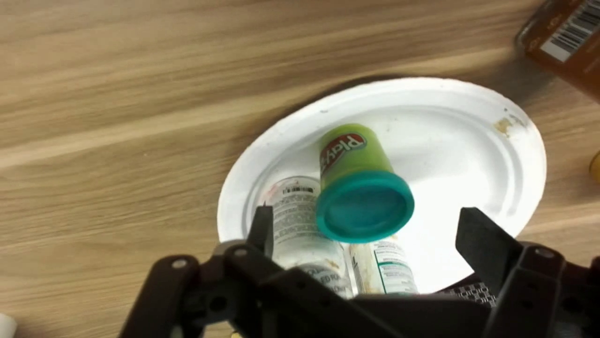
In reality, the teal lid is 4.9 centimeters wide.
